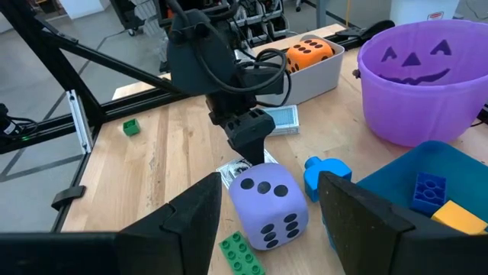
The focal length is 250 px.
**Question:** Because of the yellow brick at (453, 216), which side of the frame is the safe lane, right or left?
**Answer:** left

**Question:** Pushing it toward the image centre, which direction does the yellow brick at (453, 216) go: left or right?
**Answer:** left

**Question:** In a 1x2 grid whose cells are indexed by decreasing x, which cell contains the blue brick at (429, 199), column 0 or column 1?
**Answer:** column 0

